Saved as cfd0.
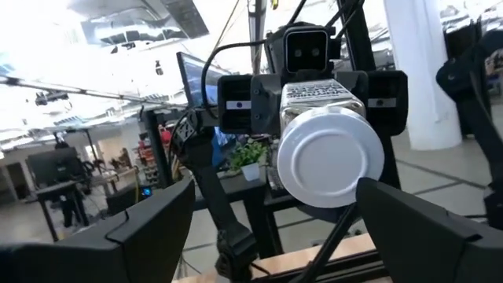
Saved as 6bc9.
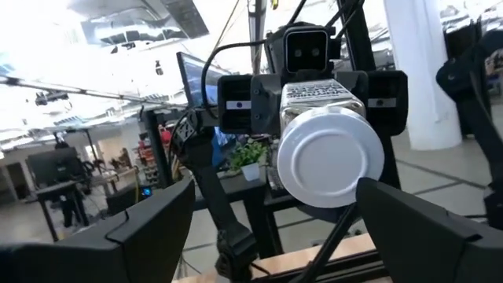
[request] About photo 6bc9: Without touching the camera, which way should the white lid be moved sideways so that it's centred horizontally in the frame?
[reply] Left.
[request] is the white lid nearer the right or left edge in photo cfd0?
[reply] Right.
